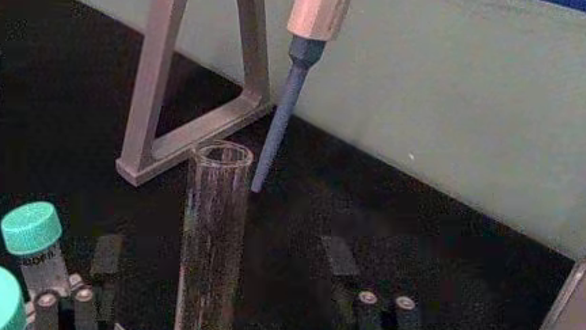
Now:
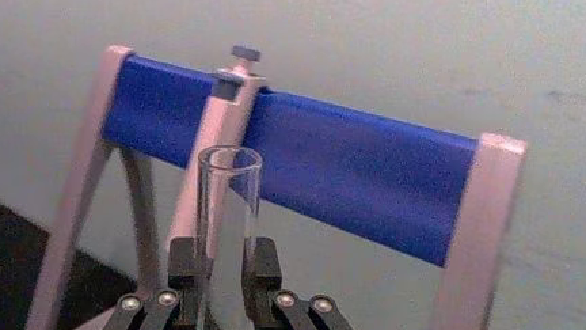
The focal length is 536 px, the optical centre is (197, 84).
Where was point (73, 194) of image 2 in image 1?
out of view
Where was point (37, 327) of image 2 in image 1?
[138, 125]
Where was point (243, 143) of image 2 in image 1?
out of view
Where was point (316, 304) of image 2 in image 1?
on the gripper
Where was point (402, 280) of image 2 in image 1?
[574, 84]
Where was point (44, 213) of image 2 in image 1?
[138, 13]
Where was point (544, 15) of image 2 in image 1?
out of view
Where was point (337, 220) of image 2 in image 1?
out of view
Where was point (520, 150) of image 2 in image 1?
out of view
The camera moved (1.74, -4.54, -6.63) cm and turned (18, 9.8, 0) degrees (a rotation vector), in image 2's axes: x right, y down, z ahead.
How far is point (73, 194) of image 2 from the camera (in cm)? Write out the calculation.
Match in image 1: out of view, so can't triangulate
Estimated depth: about 42.1 cm
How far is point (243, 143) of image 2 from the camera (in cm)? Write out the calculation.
Match in image 1: out of view, so can't triangulate
Estimated depth: about 34.8 cm
